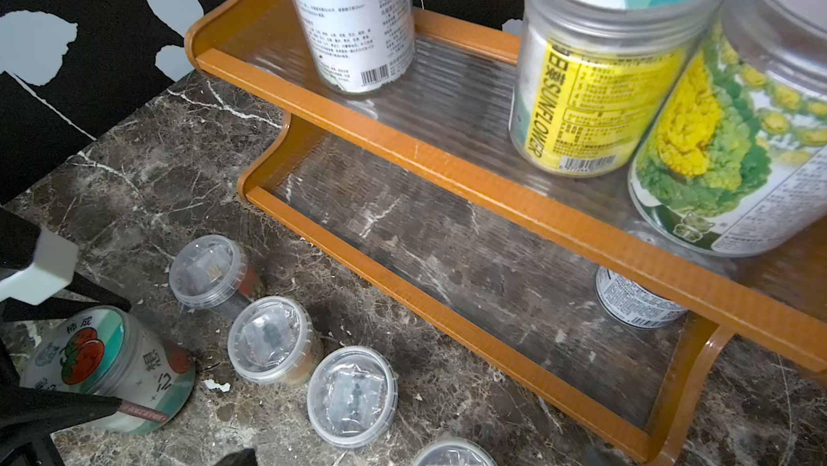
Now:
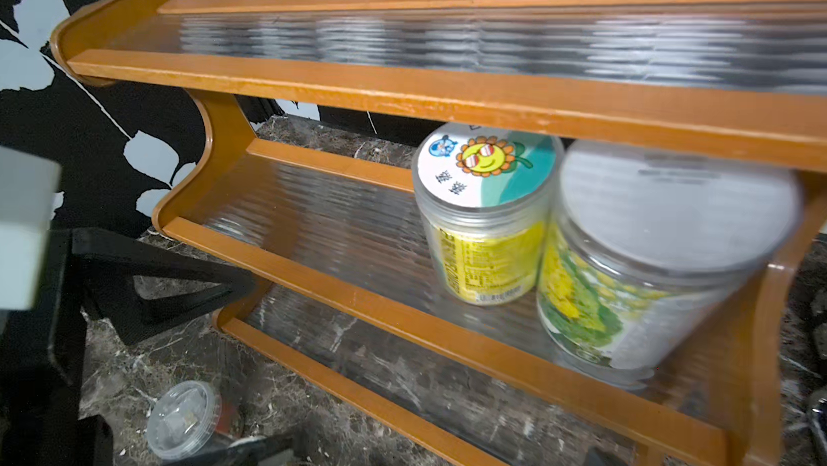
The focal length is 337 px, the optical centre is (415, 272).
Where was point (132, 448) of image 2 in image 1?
[150, 299]
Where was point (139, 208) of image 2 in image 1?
[158, 63]
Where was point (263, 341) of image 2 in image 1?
[290, 214]
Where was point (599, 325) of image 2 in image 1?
[732, 181]
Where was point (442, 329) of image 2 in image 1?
[515, 192]
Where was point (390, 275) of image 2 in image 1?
[457, 135]
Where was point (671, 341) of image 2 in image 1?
[808, 216]
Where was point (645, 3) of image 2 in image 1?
out of view
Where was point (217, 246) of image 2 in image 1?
[258, 82]
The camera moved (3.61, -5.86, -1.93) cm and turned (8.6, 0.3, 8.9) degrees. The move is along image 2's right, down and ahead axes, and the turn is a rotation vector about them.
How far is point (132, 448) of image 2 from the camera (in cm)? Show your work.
Same point in image 1: (150, 299)
Lens distortion: small, but non-square pixels can throw off triangulation
Depth by eye ≈ 39.8 cm
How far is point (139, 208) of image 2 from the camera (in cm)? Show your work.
Same point in image 1: (158, 63)
Lens distortion: small, but non-square pixels can throw off triangulation
Depth by eye ≈ 64.9 cm
